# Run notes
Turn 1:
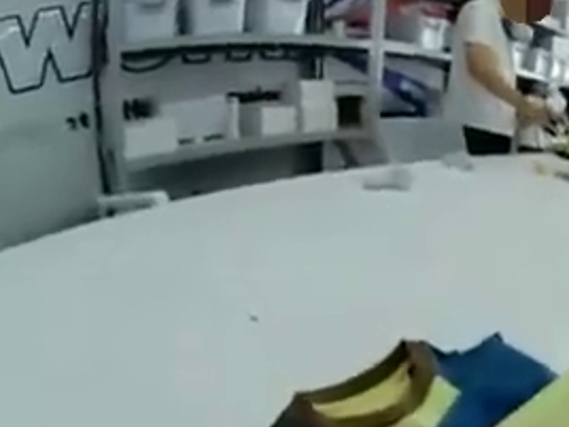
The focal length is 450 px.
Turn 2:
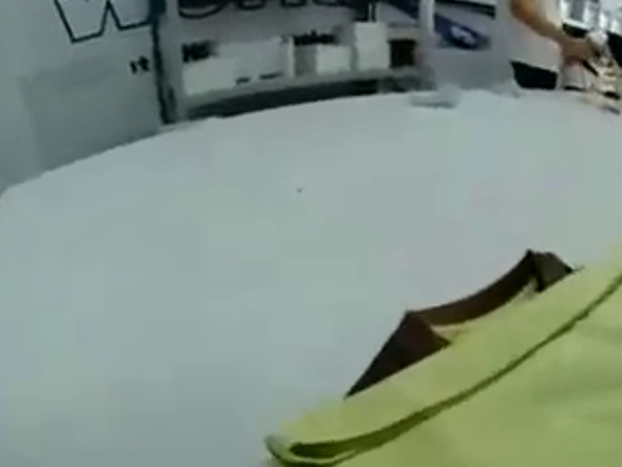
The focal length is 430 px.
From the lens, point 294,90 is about 8.9 feet away.
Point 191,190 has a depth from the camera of 1.9 feet.
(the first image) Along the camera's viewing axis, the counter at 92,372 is 1.4 feet out.
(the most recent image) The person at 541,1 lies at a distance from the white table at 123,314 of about 6.1 feet.
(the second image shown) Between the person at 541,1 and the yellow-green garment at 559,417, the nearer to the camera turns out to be the yellow-green garment.
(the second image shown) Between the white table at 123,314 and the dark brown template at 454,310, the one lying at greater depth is the white table.
